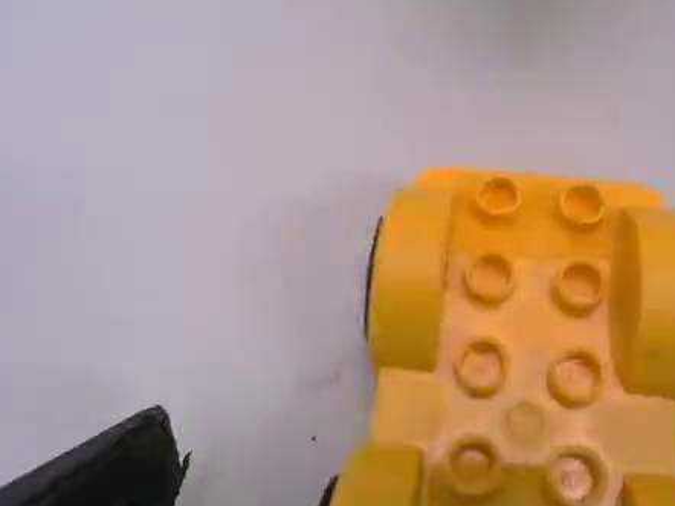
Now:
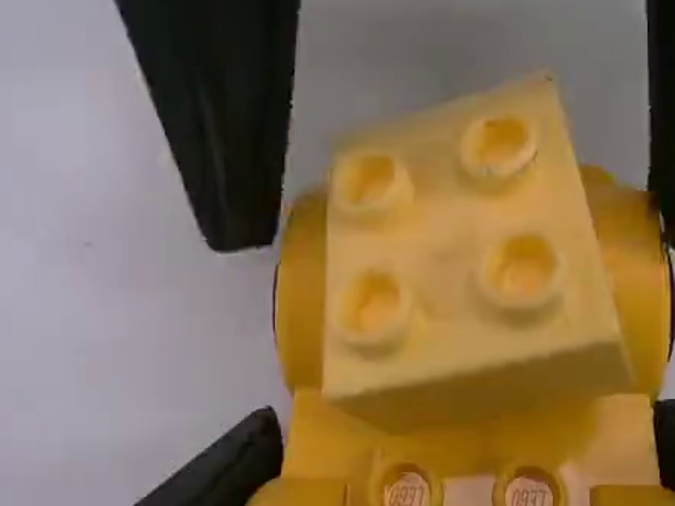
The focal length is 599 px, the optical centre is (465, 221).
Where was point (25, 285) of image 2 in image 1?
[189, 200]
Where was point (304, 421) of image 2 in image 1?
moved
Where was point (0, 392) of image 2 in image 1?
[164, 287]
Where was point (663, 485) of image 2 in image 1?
on the gripper
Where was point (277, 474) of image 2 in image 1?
on the gripper
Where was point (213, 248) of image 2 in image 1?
moved
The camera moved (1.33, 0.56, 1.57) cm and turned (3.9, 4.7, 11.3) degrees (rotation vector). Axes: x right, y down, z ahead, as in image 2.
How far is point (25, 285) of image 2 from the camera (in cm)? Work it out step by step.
Match in image 1: (189, 200)
Lens distortion: small
With the camera's turn undone = (189, 200) rotated by (-3.9, -4.7, -11.3) degrees = (132, 303)
Shift in x = 132 - 25 = 107 px
Pixels from centre = 132 - 465 = -333 px
Depth = (focal length * move right - pixels from centre * move ahead) / shift = (599 * 1.33 - (-333) * 1.57) / 107 = (796.67 - (-522.81)) / 107 = 1319.48 / 107 = 12.3 cm
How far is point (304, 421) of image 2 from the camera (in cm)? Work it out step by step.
Match in image 1: it moved, so can't triangulate
Estimated depth ~ 8.1 cm
